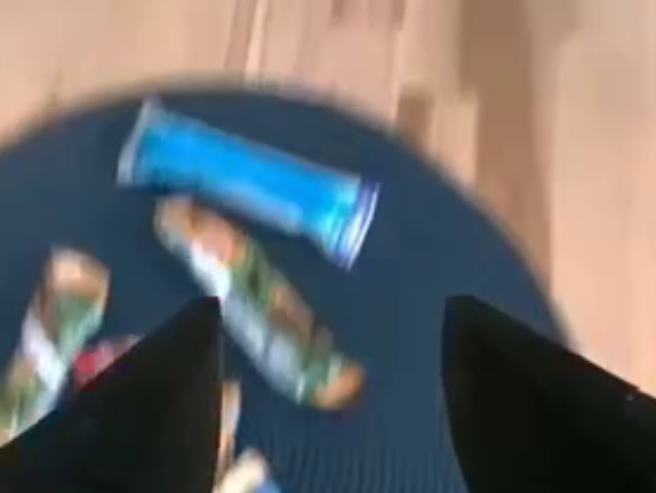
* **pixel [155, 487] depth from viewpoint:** 6.6cm
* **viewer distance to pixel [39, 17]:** 43.3cm
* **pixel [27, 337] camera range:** 36.3cm
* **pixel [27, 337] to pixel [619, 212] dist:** 31.3cm
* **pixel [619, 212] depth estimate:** 42.8cm
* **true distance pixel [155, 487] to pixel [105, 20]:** 41.7cm
